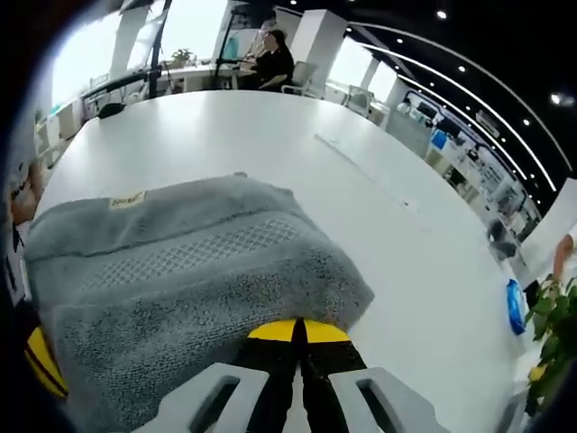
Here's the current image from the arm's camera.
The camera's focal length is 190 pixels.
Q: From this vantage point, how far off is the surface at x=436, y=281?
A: 19.4 centimeters
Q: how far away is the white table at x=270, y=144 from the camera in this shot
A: 28.3 centimeters
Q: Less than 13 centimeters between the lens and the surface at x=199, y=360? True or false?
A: true
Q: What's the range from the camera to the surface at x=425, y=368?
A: 11.4 centimeters
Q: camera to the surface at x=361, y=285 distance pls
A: 12.1 centimeters
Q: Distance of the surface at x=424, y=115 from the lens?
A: 339.0 centimeters
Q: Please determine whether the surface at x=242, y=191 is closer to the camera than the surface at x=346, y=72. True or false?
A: true
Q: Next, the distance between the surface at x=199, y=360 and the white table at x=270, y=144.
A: 29.3 centimeters
